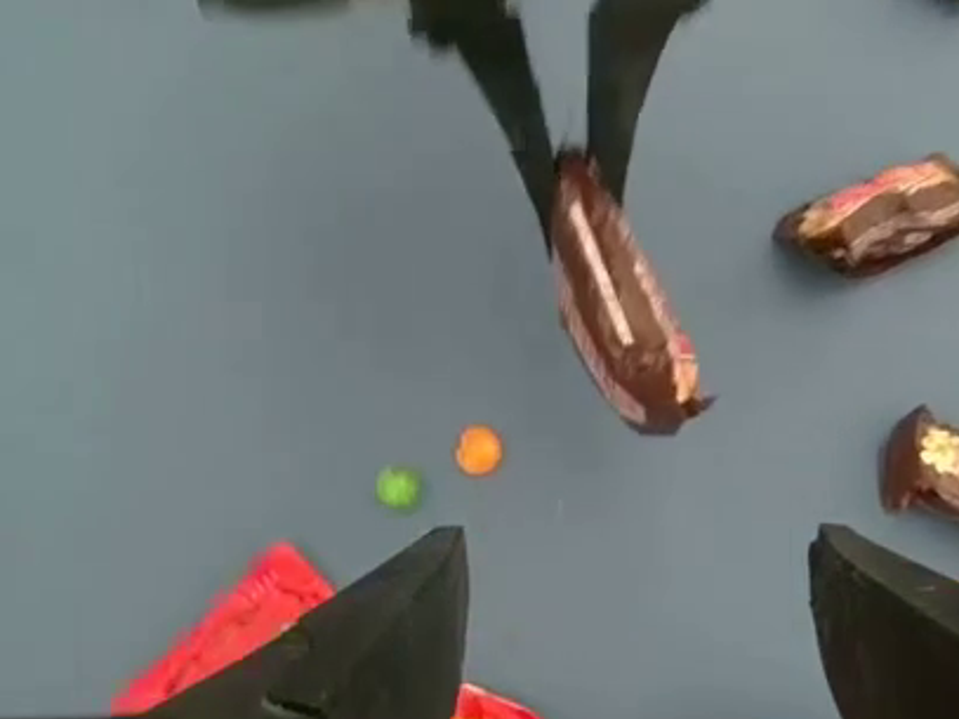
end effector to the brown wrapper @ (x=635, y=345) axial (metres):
0.101
